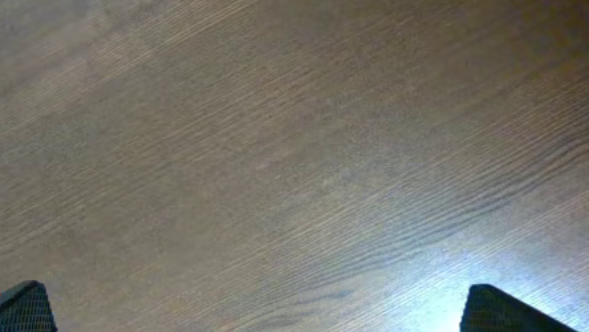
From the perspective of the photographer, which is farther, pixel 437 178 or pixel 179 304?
pixel 437 178

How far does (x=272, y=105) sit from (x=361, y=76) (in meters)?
0.087

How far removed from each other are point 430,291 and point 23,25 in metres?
0.448

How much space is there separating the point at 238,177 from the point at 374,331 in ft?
0.593

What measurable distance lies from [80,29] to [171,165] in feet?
0.513

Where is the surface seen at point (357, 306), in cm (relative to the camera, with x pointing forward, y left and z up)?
(39.2, -5.4, -12.3)

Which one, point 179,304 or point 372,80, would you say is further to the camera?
point 372,80

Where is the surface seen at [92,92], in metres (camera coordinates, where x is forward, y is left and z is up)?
(0.381, 0.188, 0.068)

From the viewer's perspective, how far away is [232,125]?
39.0 cm

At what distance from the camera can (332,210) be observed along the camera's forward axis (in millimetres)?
394

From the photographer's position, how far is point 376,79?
1.323 feet

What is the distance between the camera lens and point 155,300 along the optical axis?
37.7cm

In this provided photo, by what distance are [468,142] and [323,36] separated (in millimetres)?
165

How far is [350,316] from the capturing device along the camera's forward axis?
0.391 metres

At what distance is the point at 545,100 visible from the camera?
415 mm

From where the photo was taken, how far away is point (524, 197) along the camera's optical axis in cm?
40.9

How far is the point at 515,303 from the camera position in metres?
0.084

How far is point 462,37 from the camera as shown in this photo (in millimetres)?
412

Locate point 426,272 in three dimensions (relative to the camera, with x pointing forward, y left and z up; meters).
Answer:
(0.398, -0.115, -0.094)

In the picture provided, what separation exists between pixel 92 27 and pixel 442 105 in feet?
1.098
